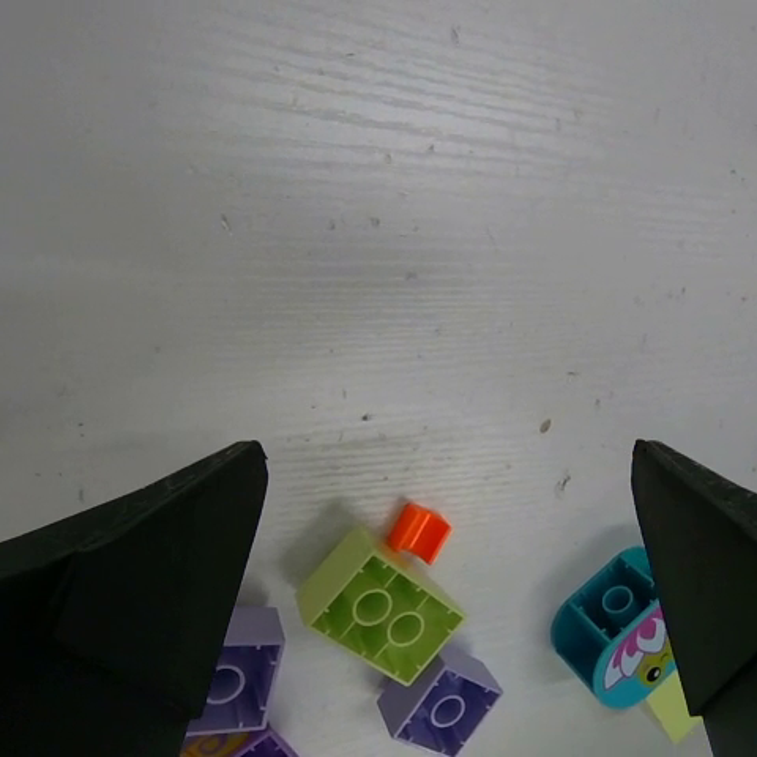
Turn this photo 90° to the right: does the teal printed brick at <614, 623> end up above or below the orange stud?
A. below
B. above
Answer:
A
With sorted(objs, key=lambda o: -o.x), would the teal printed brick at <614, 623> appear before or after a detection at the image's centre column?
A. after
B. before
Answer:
B
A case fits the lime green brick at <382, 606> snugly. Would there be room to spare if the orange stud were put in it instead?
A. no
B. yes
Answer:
B
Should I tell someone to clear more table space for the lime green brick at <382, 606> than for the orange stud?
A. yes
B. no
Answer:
A
